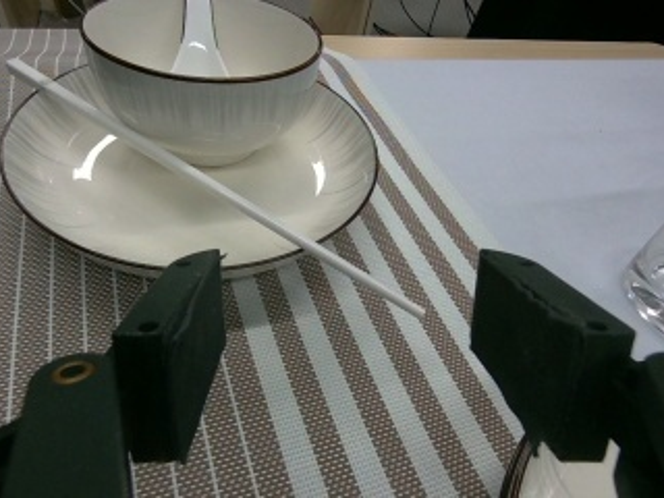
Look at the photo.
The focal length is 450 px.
the bowl near 202,115 vs the plate near 84,187 farther - The plate.
point 521,428 depth value - 0.18 meters.
the spoon near 198,32 observed depth - 0.24 meters.
point 289,90 observed depth - 0.20 meters.
point 611,183 range from camera - 0.32 meters.
range to point 239,88 - 0.18 meters.
depth margin point 214,48 over point 318,372 - 0.06 meters.
point 299,229 camera range - 0.22 meters.
